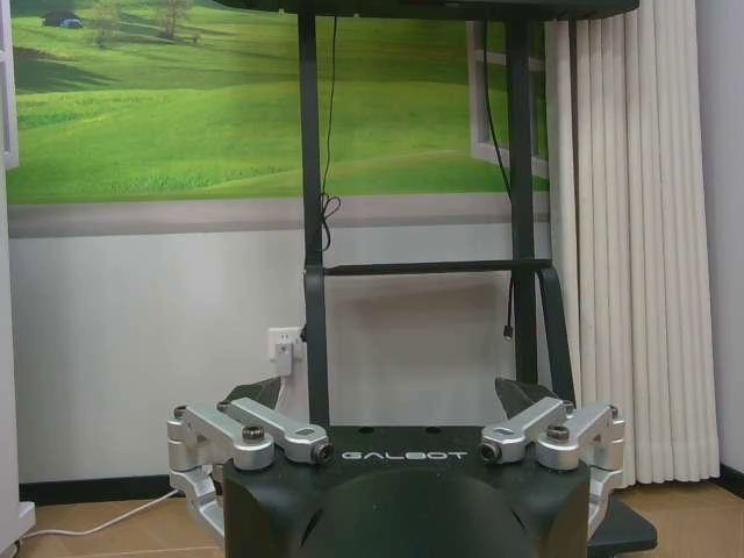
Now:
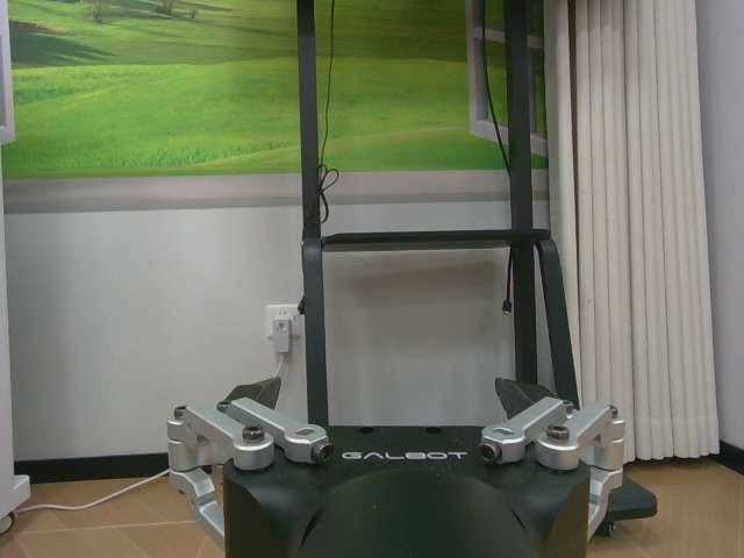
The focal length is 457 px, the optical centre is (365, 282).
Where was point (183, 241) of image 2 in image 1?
[185, 265]
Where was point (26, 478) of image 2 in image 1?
[31, 505]
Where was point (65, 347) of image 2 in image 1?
[69, 370]
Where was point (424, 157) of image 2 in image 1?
[426, 180]
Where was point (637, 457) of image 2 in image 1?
[637, 480]
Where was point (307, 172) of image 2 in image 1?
[309, 198]
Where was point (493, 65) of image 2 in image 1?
[494, 88]
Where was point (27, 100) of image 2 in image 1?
[31, 126]
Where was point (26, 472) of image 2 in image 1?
[31, 499]
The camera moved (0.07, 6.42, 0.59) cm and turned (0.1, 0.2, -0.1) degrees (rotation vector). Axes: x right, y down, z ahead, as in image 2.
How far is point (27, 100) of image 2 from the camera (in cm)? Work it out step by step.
Match in image 1: (31, 126)
Lens distortion: small
Without the rotation = (31, 126) rotated by (-0.1, -0.2, 0.1) degrees = (29, 126)
Shift in y = 126 − 100 = 26 px
Pixels from centre = 126 − 282 = -156 px
Depth = (focal length × move down − pixels from centre × move ahead) ÷ shift = (457 × 6.42 − (-156) × 0.59) ÷ 26 = (2933.94 − (-92.04)) ÷ 26 = 3025.98 ÷ 26 = 116.4 cm
